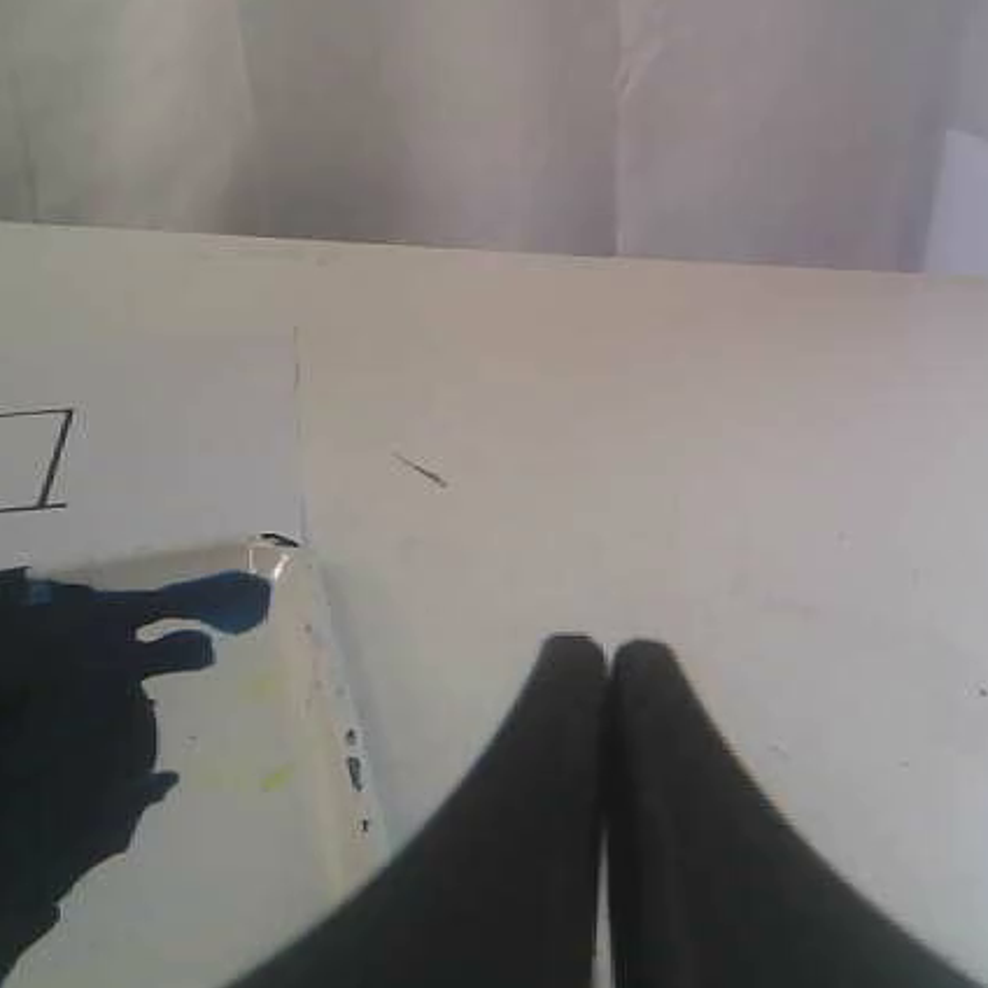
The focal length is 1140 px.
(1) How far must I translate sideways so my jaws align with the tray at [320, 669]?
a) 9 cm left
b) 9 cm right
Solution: a) 9 cm left
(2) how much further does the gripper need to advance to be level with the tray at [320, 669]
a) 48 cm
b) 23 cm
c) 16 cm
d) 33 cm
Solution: b) 23 cm
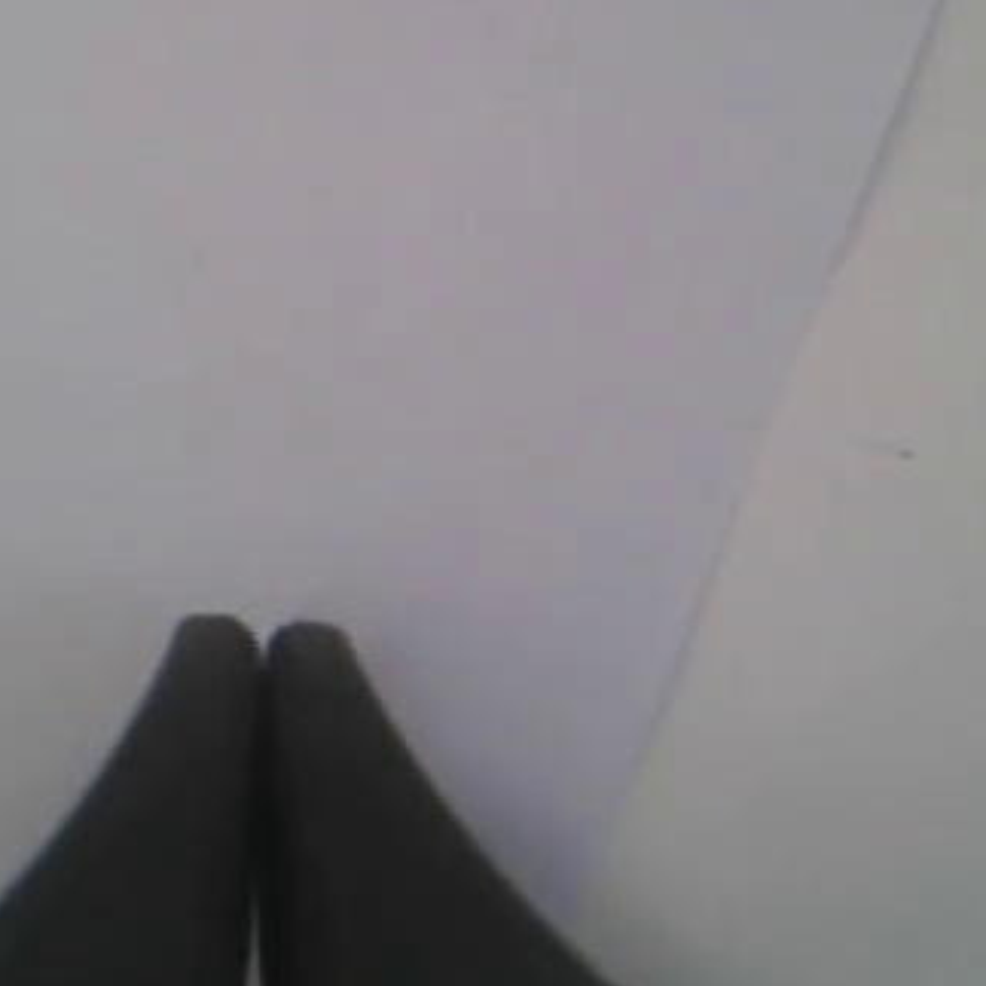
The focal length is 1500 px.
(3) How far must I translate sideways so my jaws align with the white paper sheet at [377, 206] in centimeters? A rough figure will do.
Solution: 1 cm right
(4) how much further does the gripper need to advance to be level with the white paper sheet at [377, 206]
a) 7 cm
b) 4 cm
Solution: b) 4 cm
